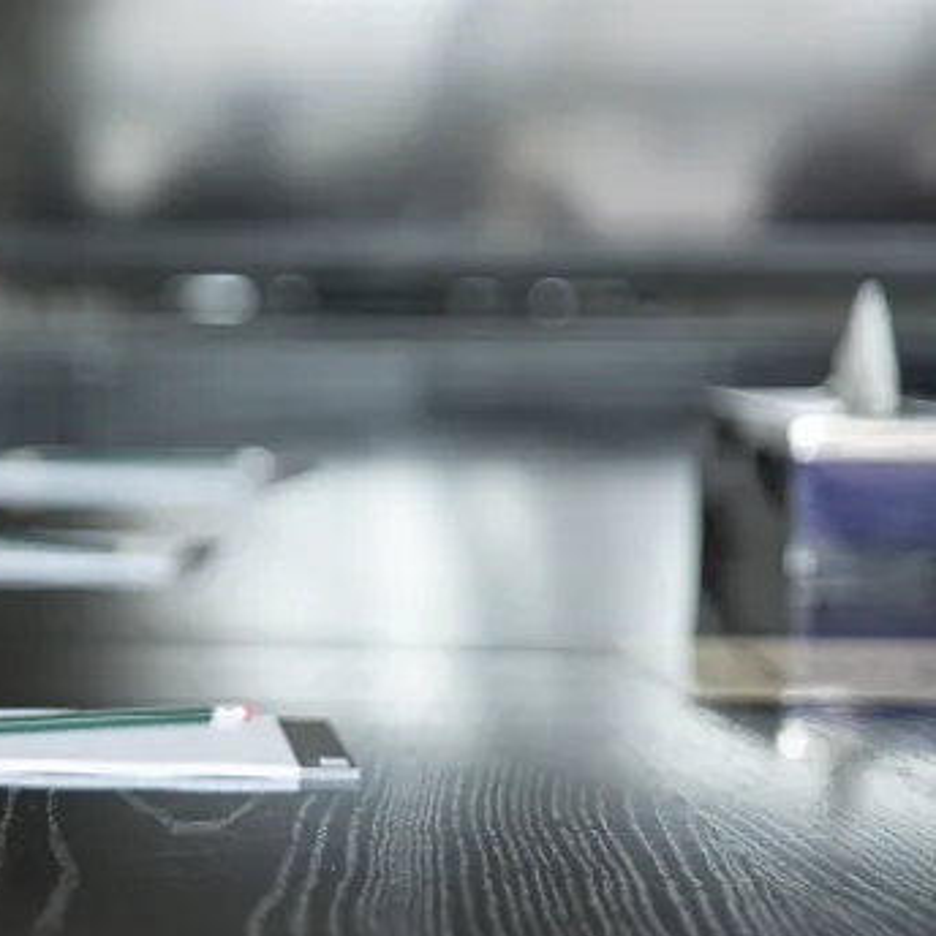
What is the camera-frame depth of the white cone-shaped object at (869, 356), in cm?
208.9
